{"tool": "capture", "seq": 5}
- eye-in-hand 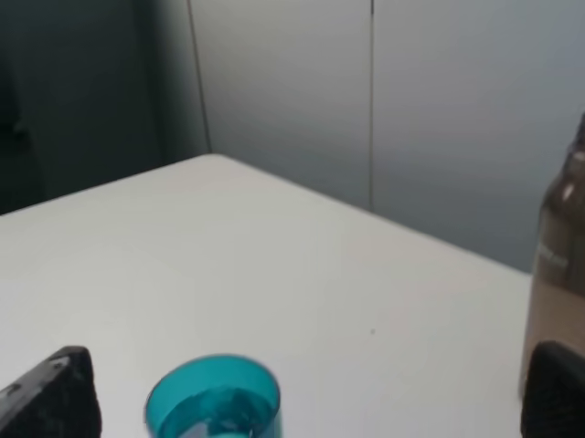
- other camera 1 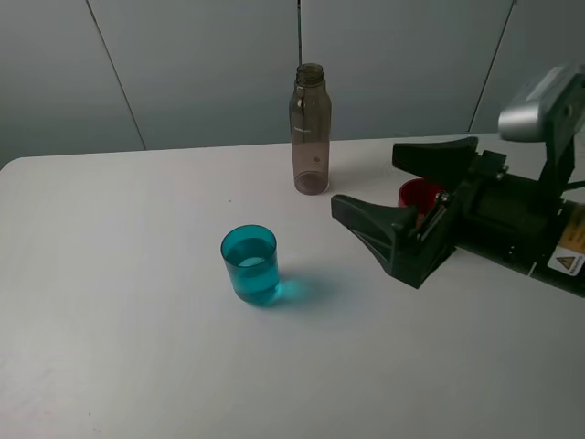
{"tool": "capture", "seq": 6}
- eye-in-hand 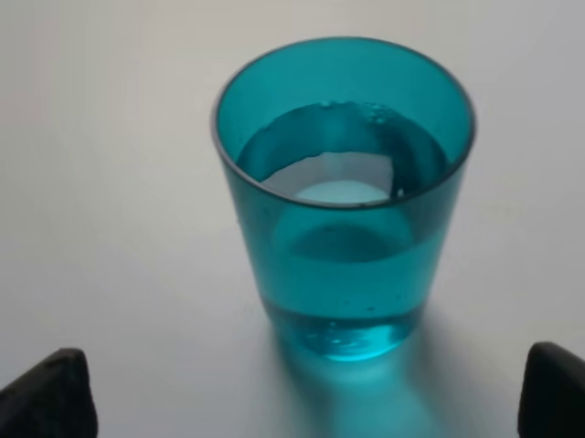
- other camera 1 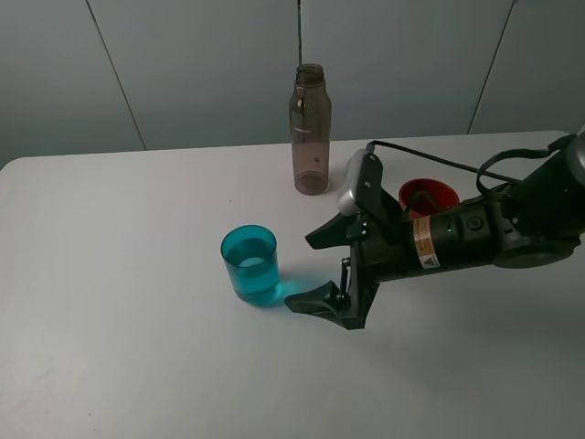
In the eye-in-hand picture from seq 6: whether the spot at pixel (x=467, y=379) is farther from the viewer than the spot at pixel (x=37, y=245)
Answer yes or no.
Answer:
no
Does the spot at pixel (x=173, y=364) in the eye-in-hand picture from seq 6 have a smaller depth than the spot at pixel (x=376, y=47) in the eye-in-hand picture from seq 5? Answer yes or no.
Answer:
yes
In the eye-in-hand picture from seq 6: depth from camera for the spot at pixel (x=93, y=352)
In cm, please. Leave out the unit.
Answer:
21.1
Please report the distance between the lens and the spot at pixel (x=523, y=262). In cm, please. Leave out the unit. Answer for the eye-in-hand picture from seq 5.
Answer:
66.3
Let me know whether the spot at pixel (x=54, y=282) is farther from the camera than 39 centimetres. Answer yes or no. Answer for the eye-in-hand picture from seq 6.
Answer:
no
